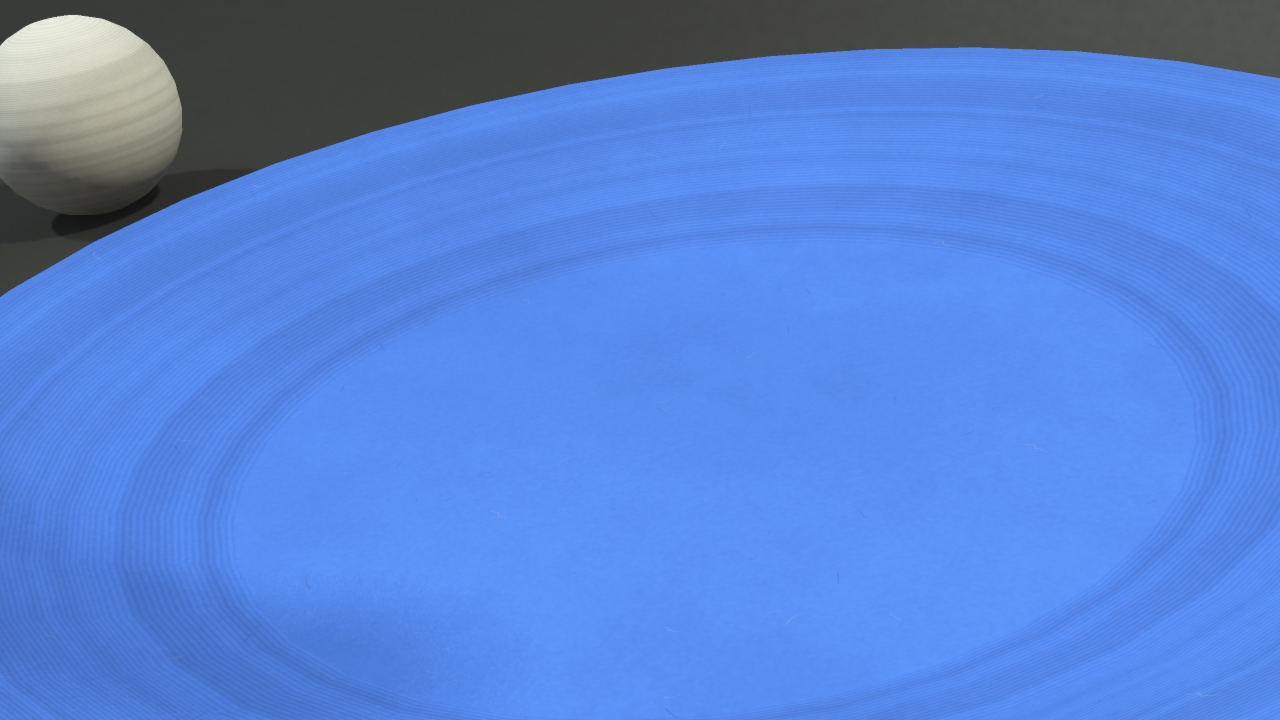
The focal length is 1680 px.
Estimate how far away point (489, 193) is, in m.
0.303
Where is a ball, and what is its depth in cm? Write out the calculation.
Position in the image: (85, 115)
Edges: (91, 17), (91, 214)
Apparent size = 214 − 17 = 197 px
True size ≈ 4.1 cm
Depth = focal length × true size / apparent size = 1680 × 4.1 / 197 = 35.0 cm
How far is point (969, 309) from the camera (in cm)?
25.2
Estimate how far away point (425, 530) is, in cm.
21.6
